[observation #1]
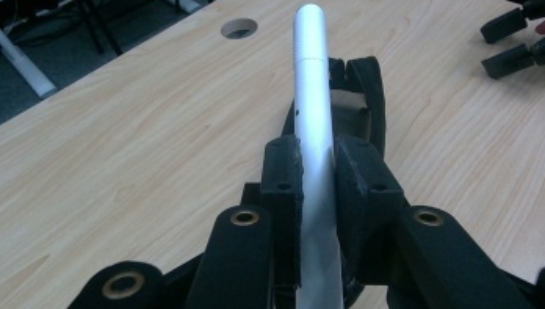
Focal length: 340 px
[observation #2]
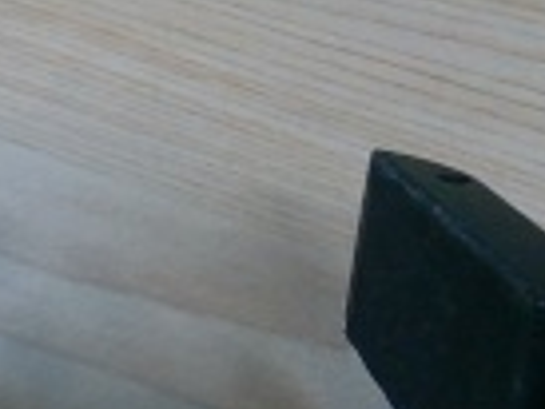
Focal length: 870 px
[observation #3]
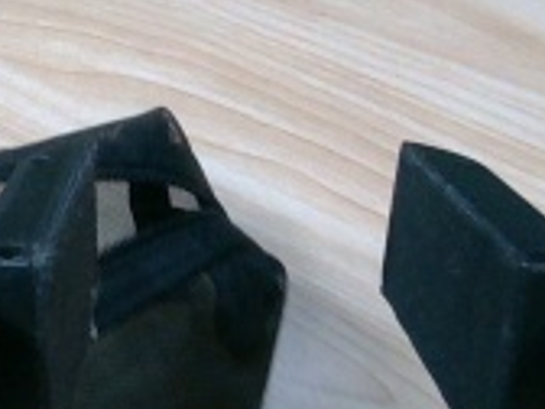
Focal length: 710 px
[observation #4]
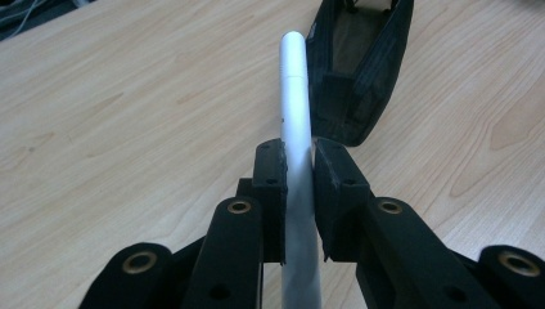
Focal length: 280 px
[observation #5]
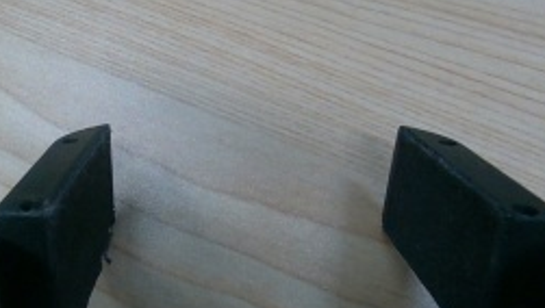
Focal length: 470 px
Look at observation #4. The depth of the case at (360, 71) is 181 mm.
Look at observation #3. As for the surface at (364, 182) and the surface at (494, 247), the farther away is the surface at (364, 182).
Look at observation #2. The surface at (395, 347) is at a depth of 96 mm.
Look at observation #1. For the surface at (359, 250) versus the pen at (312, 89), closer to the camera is the surface at (359, 250).
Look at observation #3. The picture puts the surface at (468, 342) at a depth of 86 mm.
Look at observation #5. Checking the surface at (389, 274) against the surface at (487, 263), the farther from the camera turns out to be the surface at (389, 274).
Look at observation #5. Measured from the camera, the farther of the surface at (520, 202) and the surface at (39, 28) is the surface at (39, 28).
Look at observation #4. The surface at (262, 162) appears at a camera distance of 90 mm.
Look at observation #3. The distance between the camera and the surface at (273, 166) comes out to 235 mm.
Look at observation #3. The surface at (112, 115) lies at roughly 247 mm from the camera.
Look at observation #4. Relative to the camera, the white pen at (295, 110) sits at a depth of 117 mm.
